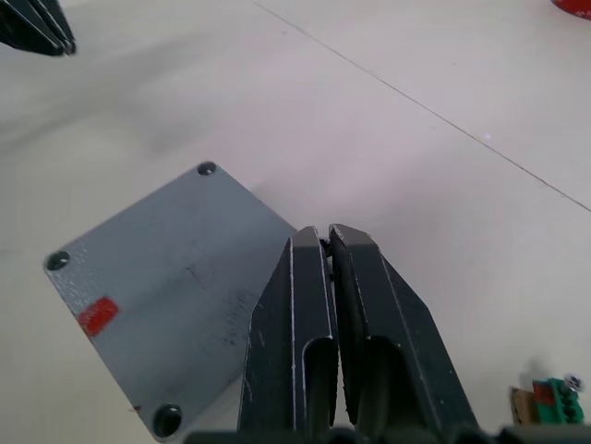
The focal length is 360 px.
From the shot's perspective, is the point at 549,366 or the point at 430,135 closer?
the point at 549,366

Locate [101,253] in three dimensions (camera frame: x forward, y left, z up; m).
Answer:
(0.121, 0.066, -0.013)

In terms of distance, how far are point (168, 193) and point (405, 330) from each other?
0.107 m

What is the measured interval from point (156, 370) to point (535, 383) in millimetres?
135

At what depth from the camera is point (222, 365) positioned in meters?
0.099

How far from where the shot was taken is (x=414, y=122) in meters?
0.235

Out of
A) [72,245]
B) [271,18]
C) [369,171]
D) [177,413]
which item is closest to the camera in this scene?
[177,413]

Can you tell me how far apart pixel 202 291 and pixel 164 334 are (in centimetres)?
1.6

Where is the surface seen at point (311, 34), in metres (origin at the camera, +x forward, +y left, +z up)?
(0.313, -0.013, 0.157)

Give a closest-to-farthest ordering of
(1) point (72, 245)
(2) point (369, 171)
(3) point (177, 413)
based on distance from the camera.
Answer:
(3) point (177, 413), (1) point (72, 245), (2) point (369, 171)

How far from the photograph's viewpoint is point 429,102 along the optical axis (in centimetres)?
24.9

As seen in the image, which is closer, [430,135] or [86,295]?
[86,295]

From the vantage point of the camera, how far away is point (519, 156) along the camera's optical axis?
0.213m

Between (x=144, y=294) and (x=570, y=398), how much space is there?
0.152m

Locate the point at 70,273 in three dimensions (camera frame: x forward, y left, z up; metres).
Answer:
(0.117, 0.074, -0.019)

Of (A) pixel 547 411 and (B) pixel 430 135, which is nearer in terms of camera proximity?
(A) pixel 547 411

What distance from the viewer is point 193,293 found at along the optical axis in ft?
0.365

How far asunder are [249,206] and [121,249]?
0.046 m

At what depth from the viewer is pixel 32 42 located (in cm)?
12.9

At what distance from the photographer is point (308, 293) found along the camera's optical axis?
68 millimetres

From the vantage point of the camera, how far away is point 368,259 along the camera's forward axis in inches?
2.94

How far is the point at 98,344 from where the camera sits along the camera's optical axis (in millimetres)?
103
